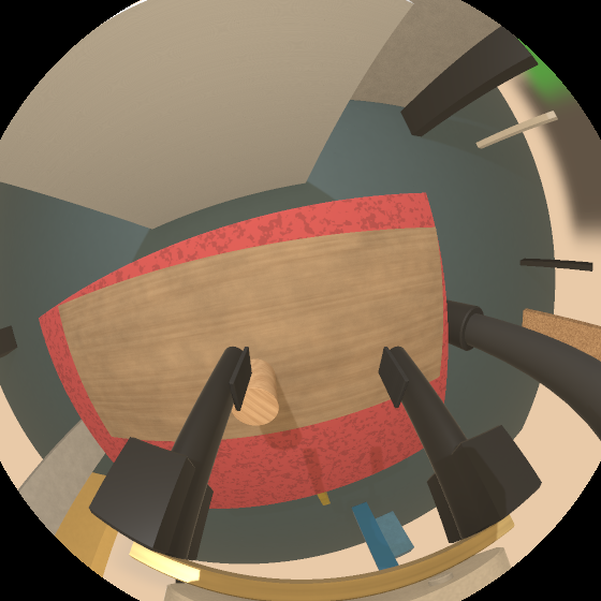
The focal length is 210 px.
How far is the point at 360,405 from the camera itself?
309 mm

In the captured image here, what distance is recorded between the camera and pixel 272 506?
48.51 inches

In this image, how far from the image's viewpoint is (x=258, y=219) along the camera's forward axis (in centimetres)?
24.6

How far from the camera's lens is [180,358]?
0.832 feet

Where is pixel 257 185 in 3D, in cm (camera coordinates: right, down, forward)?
(-18.8, -49.9, 81.2)

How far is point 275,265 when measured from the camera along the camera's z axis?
0.845ft

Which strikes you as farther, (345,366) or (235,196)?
(235,196)

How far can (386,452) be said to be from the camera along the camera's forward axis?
1.133 ft

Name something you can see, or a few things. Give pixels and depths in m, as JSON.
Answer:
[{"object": "cylinder", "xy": [259, 396], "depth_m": 0.199}]

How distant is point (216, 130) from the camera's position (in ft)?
1.211

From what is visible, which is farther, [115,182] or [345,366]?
[115,182]

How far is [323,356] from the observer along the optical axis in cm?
28.5

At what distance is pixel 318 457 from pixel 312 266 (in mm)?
337

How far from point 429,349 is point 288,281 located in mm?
271

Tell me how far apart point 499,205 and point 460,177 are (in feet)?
2.073

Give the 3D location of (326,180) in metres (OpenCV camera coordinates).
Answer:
(0.133, -0.604, 0.950)

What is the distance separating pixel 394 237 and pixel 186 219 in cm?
95.4

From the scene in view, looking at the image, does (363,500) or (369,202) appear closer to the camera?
(369,202)
